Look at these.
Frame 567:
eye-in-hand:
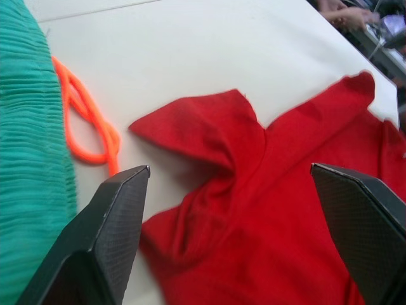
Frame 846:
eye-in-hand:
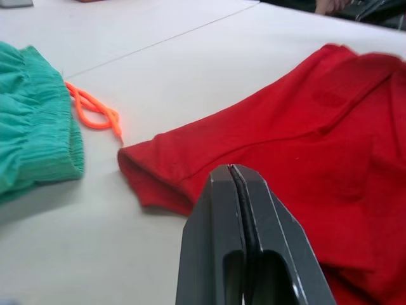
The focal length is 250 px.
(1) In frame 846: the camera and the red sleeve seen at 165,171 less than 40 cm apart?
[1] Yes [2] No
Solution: 1
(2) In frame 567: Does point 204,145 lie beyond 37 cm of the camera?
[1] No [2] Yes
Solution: 1
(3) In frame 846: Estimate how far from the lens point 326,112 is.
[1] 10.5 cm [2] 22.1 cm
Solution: 2
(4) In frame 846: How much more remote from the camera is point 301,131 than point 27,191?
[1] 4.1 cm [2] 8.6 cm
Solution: 1
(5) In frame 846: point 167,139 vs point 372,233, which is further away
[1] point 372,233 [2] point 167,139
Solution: 2
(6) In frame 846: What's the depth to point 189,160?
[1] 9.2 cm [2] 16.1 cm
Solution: 2
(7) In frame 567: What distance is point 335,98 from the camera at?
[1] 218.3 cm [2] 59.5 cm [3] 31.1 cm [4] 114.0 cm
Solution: 3
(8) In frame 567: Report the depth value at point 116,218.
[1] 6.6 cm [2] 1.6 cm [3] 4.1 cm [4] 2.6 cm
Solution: 1
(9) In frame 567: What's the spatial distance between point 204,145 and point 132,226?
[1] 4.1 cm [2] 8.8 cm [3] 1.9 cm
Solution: 2
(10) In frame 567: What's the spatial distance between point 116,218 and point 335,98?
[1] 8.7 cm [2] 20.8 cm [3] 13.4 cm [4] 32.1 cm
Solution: 4
